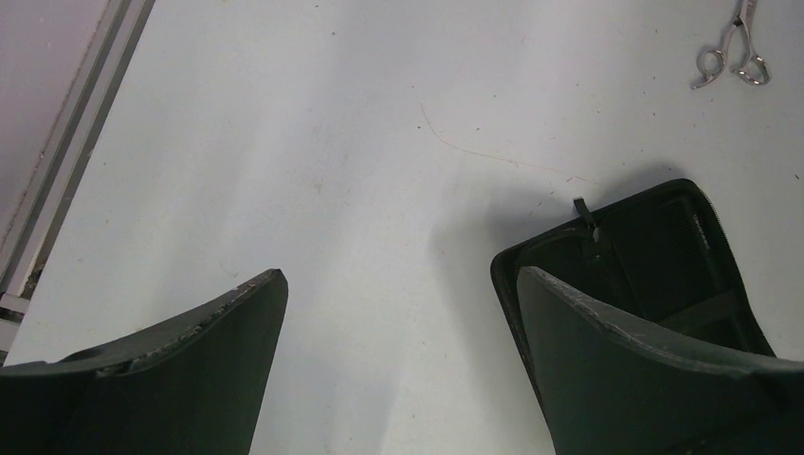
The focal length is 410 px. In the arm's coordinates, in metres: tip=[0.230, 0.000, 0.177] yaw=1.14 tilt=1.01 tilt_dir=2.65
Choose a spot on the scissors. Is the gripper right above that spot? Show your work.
Scissors: pixel (743, 19)
Going straight down, the gripper lands at: (384, 282)
Offset right in the image: about 0.332 m
Offset up in the image: about 0.238 m
Image right, in the arm's axes = (cos(yaw), sin(yaw)) = (cos(1.14), sin(1.14)) = (0.418, 0.909)
Image up, in the arm's axes = (-sin(yaw), cos(yaw)) = (-0.909, 0.418)
Move = offset right * image right + offset up * image up = 0.332 * (0.418, 0.909) + 0.238 * (-0.909, 0.418) = (-0.078, 0.401) m
Target = tip + move = (0.230, 0.000) + (-0.078, 0.401) = (0.152, 0.401) m
Length of the move = sqrt((-0.078)^2 + 0.401^2) = 0.409 m
Lined up (within 0.02 m)? 0.409 >= 0.02, so no
